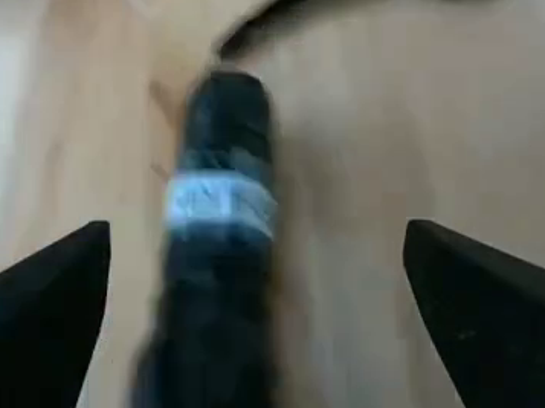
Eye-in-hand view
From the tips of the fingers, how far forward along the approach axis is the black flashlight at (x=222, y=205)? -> About 1.4cm
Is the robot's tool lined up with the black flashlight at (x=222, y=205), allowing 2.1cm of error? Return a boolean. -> True
